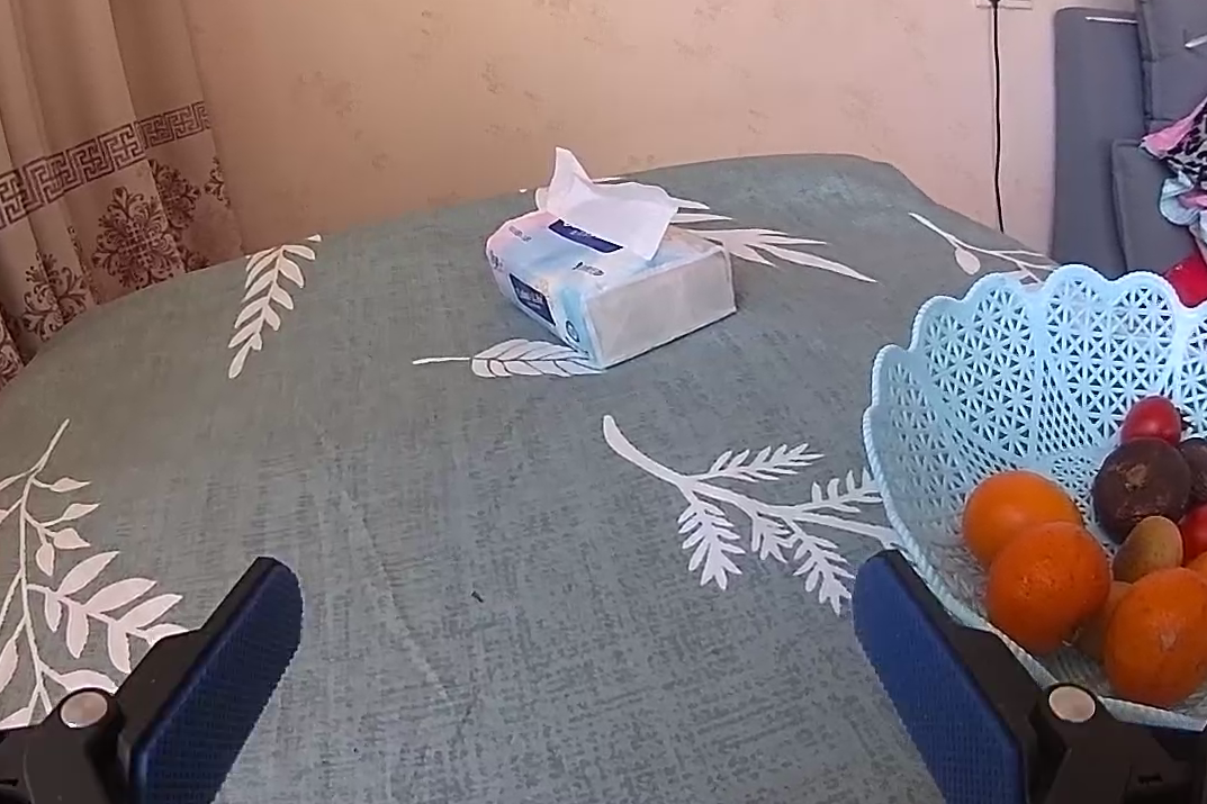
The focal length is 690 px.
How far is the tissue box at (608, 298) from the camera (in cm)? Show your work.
Physical size ≈ 6.4 cm
Opposite edges: (600, 367), (615, 244)
Apparent size = √((615 - 600)² + (367 - 244)²) = 124 px
Depth = focal length × physical size / apparent size = 690 × 6.4 / 124 = 35.6 cm
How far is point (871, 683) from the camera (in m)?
0.18
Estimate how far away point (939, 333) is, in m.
0.24
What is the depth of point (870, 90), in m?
1.15
